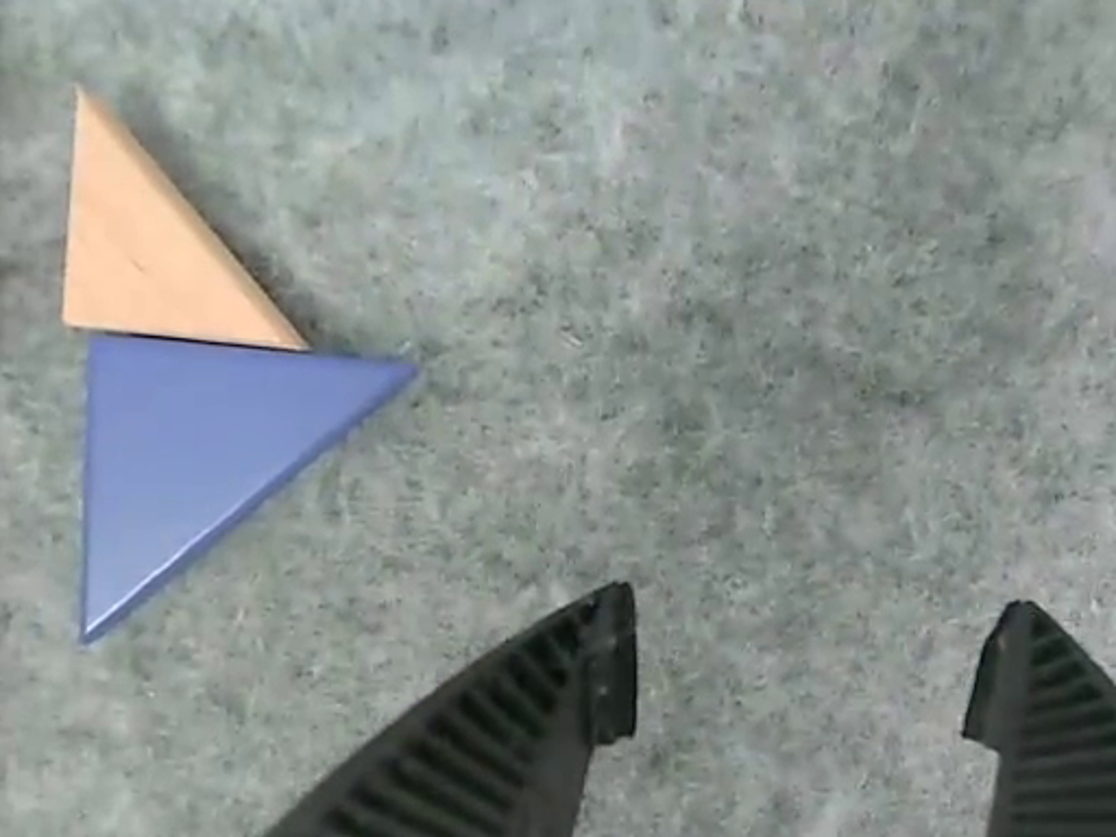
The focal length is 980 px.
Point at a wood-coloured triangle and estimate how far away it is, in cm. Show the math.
Location: (147, 240)
Edges: (65, 323), (197, 212)
Size in the image = sqrt((197 - 65)^2 + (323 - 212)^2) = 172 px
Actual size ≈ 2.5 cm
Distance = focal length * actual size / size in the image = 980 * 2.5 / 172 = 14.2 cm
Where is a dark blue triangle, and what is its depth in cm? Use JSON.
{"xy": [192, 450], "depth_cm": 15.1}
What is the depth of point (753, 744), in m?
0.176
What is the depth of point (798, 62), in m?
0.165
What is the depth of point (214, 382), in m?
0.149
